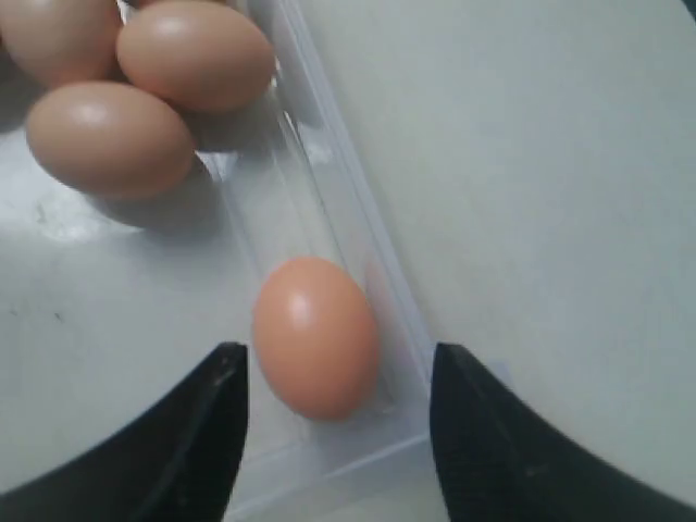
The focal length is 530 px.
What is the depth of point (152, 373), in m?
0.205
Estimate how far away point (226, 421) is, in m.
0.098
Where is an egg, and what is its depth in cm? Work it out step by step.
Location: (110, 140)
Endpoints: (110, 83), (110, 198)
Size in pixels = 198 - 83 = 115 px
True size ≈ 4.0 cm
Depth = focal length × true size / size in pixels = 530 × 4.0 / 115 = 18.4 cm
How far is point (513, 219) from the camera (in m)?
0.232
